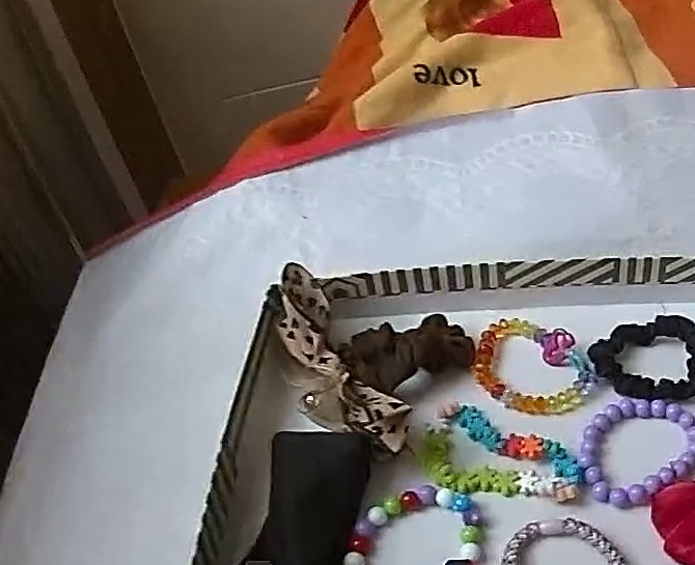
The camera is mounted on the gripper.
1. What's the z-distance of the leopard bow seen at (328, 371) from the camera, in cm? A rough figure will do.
Close to 36 centimeters.
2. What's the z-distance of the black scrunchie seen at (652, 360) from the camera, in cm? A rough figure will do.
Close to 34 centimeters.
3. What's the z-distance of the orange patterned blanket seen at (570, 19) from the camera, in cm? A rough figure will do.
Close to 50 centimeters.
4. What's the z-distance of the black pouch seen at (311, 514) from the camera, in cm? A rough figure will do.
Close to 28 centimeters.
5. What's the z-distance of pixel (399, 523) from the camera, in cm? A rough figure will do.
Close to 30 centimeters.
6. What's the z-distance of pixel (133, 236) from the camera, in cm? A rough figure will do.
Close to 52 centimeters.
